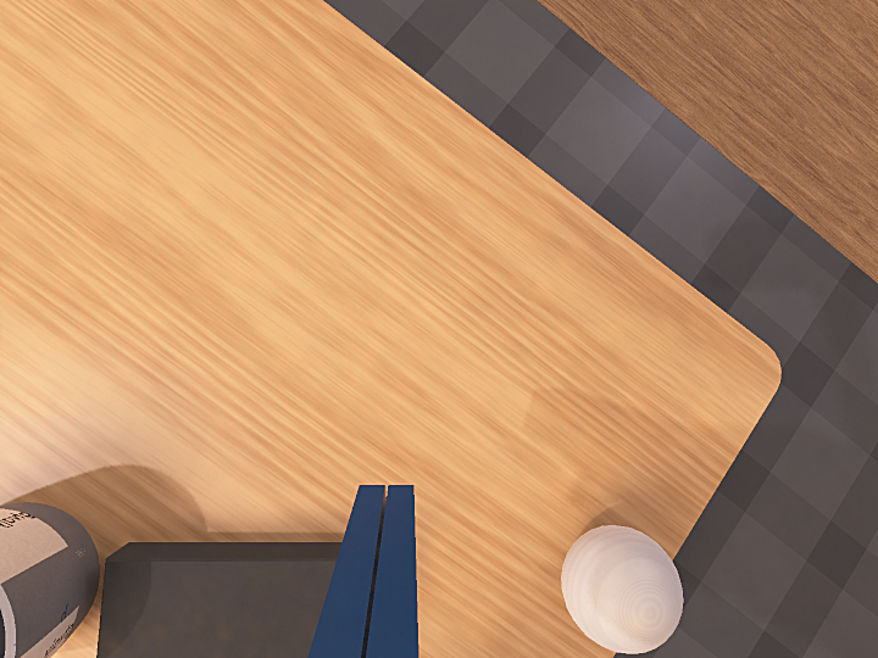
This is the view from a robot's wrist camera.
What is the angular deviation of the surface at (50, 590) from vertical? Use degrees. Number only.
3

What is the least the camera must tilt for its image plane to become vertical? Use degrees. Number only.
82

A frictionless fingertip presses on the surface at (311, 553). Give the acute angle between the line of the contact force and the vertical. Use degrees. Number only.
88

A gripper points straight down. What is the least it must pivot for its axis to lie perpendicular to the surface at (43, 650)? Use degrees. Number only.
87

